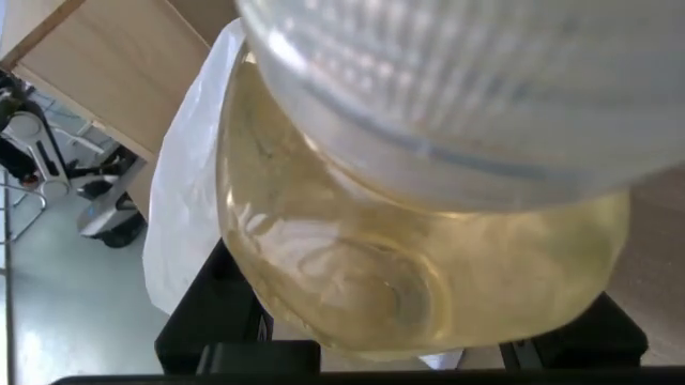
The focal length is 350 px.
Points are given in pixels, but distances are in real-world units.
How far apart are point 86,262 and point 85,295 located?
229mm

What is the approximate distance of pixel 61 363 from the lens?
1.589 meters

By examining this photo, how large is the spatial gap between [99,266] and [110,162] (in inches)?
22.21

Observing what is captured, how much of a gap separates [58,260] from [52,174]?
74.5cm

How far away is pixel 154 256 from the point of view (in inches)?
14.53

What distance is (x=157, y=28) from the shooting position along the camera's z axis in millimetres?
646

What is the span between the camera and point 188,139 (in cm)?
35.4

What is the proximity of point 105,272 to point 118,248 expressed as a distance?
0.428 feet

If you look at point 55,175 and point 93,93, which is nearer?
point 93,93

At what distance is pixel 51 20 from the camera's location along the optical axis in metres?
0.563

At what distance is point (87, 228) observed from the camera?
166.4cm

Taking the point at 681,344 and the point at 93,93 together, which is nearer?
the point at 681,344

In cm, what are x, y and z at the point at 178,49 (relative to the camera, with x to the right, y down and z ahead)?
(-31.9, -27.6, 68.3)

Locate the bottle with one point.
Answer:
(429, 224)

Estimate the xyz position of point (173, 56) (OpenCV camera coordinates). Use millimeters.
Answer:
(-329, -264, 685)

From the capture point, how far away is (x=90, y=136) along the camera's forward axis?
8.498ft

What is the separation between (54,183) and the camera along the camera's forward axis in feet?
5.290
